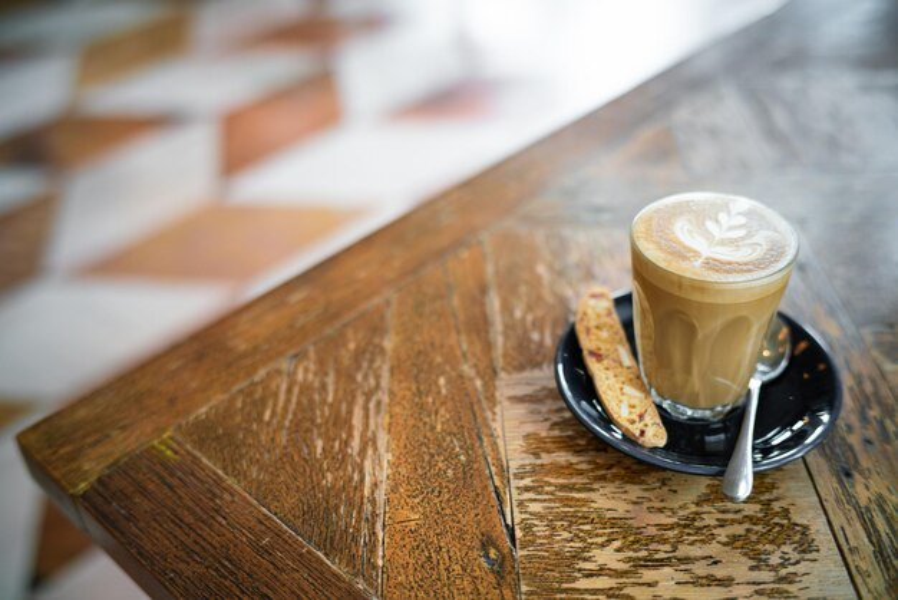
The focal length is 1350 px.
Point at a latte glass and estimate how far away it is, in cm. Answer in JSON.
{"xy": [705, 296], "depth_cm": 65.6}
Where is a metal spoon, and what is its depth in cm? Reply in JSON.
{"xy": [746, 434], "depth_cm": 64.0}
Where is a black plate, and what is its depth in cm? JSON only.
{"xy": [713, 442], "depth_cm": 65.6}
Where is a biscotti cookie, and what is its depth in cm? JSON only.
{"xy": [616, 371], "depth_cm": 69.5}
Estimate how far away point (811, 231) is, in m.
0.835
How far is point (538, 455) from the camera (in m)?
0.671
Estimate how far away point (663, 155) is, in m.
0.926
